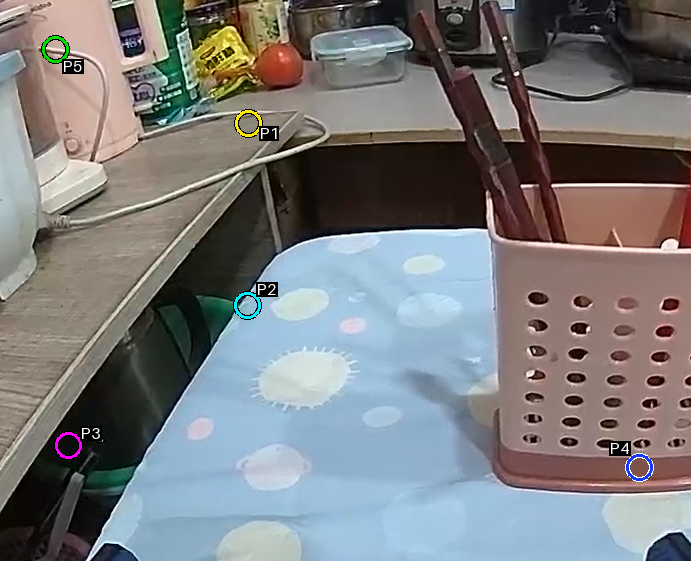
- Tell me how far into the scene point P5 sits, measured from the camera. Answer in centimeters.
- I'd say 59.4 centimeters.
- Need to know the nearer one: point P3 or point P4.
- Point P4, by the look of it.
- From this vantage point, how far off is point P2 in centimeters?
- Maybe 50.8 centimeters.
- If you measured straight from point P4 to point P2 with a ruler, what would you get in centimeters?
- roughly 33.3 centimeters
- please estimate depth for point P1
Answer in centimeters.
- Looks like 73.6 centimeters.
